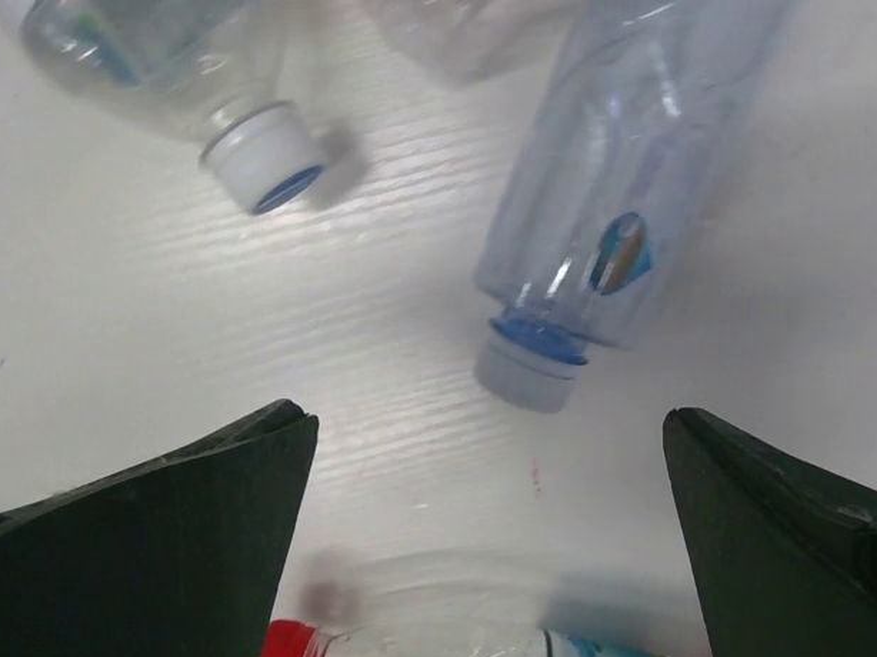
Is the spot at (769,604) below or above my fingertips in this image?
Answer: The spot at (769,604) appears below the fingertips in the image.
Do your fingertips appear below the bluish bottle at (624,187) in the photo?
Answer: Yes.
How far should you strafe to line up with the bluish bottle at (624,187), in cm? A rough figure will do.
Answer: Probably 4cm to the right.
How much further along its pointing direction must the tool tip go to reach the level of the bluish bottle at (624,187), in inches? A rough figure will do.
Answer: About 2in.
